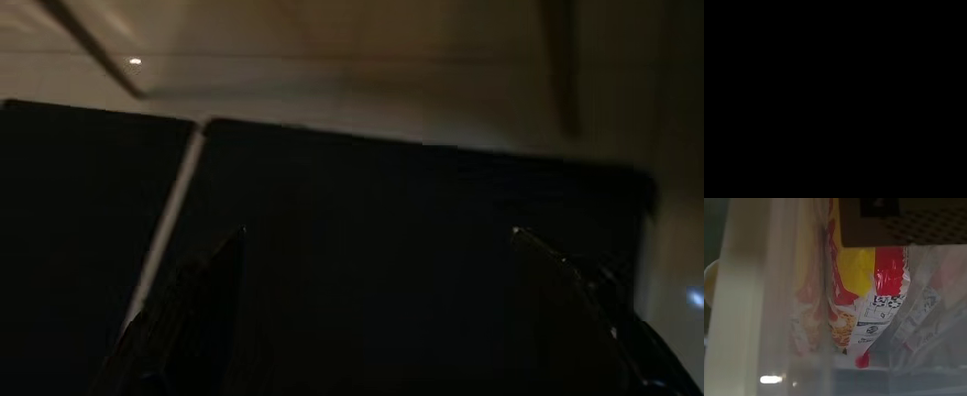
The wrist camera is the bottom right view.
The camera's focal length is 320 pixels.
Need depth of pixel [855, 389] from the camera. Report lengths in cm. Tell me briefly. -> It's roughly 10.3 cm from the lens.
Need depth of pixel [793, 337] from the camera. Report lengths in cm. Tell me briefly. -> It's roughly 6.1 cm from the lens.
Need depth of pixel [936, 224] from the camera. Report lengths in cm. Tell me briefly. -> It's roughly 6.9 cm from the lens.
